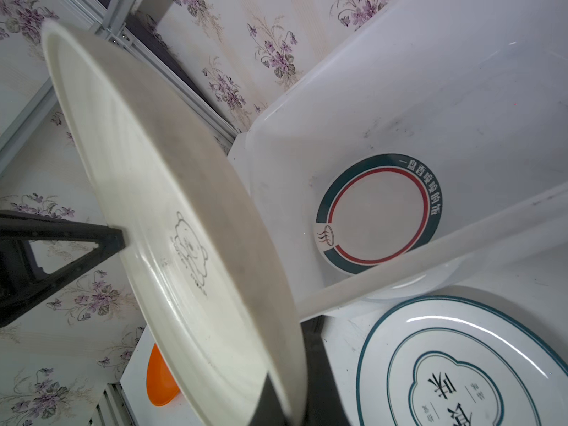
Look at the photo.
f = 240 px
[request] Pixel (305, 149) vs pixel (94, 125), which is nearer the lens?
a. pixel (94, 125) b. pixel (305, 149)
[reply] a
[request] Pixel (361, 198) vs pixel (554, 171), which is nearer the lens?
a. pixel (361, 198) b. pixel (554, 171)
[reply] b
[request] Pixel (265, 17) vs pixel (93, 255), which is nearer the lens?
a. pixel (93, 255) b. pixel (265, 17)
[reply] a
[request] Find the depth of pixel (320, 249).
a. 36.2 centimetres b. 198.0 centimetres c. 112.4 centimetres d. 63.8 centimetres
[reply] a
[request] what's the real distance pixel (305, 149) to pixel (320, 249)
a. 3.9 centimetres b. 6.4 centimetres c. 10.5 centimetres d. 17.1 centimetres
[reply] d
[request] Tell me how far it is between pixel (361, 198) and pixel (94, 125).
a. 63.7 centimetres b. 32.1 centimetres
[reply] b
